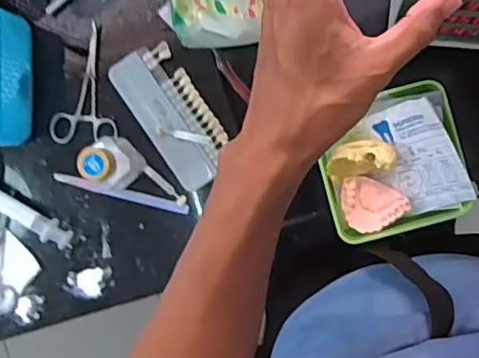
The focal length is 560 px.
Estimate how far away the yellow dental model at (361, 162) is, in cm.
54.9
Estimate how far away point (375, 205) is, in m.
0.55
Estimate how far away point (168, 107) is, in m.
0.56
